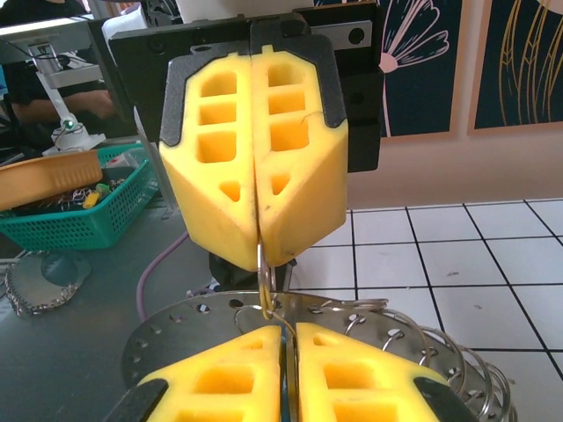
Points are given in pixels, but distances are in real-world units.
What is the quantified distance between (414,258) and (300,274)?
0.177 m

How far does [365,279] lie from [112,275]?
1.421ft

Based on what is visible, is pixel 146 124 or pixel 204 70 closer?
pixel 204 70

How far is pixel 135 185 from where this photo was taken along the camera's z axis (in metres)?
0.737

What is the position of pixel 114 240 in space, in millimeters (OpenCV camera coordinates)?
(-328, 51, 681)

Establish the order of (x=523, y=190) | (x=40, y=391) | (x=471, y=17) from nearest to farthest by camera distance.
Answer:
1. (x=40, y=391)
2. (x=471, y=17)
3. (x=523, y=190)

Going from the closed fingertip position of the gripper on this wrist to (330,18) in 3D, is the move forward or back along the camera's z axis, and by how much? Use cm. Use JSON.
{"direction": "forward", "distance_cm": 3.9}

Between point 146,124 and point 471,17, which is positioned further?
point 471,17

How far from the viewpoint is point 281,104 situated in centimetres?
9.8

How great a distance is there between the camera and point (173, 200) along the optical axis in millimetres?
779

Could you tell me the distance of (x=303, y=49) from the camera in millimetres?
106

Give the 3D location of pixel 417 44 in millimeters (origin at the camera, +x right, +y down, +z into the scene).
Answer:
(225, -282, 570)

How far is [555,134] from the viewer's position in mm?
612

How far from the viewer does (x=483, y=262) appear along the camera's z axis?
499 mm

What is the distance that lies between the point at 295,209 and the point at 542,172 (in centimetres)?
74.7

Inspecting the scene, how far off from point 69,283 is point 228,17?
1.979ft

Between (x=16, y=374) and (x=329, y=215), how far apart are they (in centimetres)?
55.9

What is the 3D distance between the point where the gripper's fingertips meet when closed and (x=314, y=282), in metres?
0.436

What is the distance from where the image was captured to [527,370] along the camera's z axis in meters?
0.361

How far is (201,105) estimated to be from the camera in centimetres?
9.7

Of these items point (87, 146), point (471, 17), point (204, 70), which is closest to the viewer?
point (204, 70)

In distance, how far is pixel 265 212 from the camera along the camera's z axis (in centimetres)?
7.9

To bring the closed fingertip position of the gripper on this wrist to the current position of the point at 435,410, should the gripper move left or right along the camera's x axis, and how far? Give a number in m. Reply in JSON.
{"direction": "right", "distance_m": 0.022}

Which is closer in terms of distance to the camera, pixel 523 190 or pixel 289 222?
pixel 289 222

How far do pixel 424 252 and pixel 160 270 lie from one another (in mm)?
439

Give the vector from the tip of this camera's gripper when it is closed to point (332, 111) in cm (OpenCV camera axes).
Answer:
(1.2, -6.2, 0.0)

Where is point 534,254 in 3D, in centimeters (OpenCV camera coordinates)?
(36.6, 5.8, 49.7)
